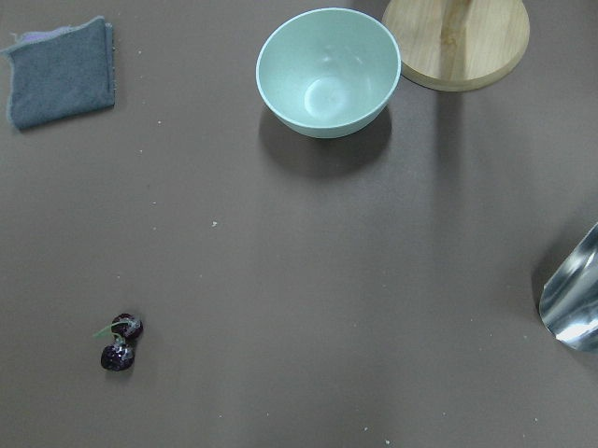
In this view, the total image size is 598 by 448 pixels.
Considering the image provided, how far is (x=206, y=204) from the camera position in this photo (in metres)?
0.43

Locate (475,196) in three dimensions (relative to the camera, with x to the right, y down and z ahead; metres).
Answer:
(0.162, -0.024, 0.400)

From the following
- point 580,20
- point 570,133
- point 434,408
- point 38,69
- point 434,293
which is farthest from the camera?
point 38,69

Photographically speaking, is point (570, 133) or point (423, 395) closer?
point (423, 395)

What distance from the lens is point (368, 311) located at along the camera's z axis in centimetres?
38.1

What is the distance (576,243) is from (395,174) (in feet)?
0.55

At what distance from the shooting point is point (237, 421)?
36.7 cm

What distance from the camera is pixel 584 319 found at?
0.34 meters

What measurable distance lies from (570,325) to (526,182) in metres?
0.13

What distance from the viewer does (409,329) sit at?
1.219 feet

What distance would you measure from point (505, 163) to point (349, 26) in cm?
20.0

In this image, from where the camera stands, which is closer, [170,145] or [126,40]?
[170,145]

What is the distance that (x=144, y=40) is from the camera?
20.07 inches

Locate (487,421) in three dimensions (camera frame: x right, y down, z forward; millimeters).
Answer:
(149, 158, 343)

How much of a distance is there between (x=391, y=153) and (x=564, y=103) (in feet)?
0.57

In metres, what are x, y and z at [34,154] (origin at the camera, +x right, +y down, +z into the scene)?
(-0.296, -0.076, 0.480)

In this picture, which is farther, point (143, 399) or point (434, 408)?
point (143, 399)

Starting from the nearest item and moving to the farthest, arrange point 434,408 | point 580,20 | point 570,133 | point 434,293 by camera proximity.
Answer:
1. point 434,408
2. point 434,293
3. point 570,133
4. point 580,20

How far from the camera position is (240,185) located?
0.43 meters

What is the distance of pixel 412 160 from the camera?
1.376 ft

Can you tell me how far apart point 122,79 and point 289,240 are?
0.28 m

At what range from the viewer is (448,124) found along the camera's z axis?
1.397 ft

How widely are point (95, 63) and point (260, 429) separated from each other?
0.43 meters
